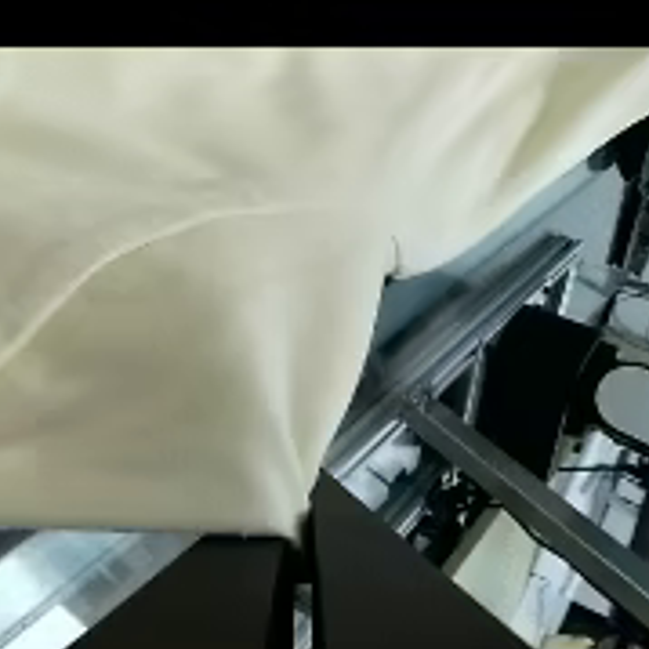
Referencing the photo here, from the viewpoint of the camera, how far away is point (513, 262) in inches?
29.90

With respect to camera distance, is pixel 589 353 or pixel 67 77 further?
pixel 589 353

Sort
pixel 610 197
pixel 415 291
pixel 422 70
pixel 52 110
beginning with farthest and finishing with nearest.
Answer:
1. pixel 610 197
2. pixel 415 291
3. pixel 422 70
4. pixel 52 110

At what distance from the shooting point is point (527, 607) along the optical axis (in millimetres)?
1531

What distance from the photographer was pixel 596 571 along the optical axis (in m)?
0.485

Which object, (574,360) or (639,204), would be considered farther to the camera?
(639,204)

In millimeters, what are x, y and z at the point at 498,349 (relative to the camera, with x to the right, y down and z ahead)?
(144, 21, 728)

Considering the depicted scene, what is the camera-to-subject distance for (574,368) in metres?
0.696

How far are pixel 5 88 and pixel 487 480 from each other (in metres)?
0.390

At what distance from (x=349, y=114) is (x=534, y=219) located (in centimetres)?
38.1

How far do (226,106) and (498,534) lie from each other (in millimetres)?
687

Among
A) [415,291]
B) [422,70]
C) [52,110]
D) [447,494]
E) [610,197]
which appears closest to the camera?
[52,110]

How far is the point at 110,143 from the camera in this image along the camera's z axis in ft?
0.951

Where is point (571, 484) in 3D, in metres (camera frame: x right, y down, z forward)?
(0.430, 0.279, 1.519)

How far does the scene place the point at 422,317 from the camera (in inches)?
24.29

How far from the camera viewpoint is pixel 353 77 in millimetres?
405

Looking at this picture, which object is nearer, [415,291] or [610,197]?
[415,291]

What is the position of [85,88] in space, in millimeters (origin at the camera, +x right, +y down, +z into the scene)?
(-76, -75, 277)

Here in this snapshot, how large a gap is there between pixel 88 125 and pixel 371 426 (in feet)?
1.135

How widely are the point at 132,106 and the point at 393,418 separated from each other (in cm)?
34.8

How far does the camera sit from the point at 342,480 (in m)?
0.548

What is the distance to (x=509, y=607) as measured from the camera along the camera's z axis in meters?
1.179

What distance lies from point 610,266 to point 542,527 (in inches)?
26.96
